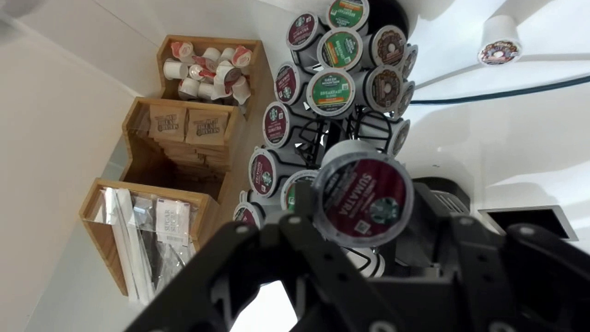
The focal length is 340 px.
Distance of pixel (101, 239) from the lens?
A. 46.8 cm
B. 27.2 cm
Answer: A. 46.8 cm
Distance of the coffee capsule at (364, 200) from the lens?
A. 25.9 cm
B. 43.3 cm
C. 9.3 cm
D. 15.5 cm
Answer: D. 15.5 cm
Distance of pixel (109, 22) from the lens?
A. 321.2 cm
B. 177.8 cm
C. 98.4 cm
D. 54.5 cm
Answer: D. 54.5 cm
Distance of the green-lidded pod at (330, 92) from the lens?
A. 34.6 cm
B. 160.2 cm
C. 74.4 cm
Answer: A. 34.6 cm
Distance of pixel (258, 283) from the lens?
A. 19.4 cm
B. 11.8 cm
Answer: B. 11.8 cm
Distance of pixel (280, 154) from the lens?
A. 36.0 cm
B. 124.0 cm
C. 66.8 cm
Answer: A. 36.0 cm
